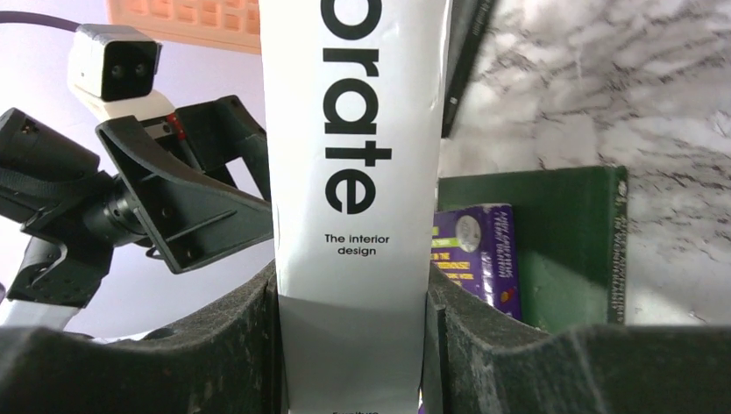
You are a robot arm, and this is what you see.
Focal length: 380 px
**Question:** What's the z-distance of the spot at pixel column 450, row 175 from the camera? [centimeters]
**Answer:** around 32.2 centimeters

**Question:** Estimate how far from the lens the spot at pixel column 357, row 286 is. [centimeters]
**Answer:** around 10.0 centimeters

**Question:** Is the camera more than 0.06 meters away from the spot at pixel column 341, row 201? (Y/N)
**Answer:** Y

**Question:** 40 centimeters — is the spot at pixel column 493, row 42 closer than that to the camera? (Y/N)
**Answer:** Y

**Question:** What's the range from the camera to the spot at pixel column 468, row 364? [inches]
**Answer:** around 2.4 inches

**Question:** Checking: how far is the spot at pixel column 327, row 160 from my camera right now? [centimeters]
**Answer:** around 9.0 centimeters

